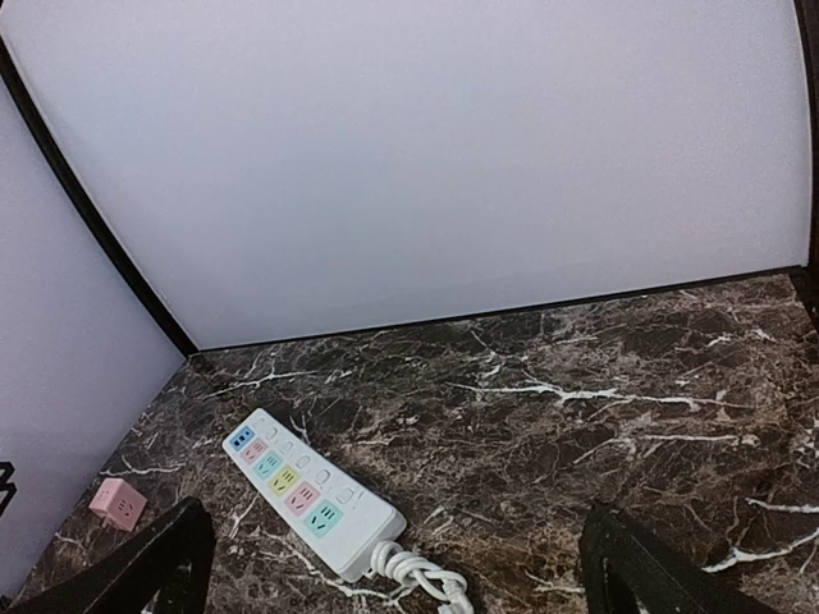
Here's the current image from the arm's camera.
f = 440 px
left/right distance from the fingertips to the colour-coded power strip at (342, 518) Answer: Left by 52 mm.
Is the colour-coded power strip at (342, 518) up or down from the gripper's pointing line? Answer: Down.
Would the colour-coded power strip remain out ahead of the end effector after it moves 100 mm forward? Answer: Yes.
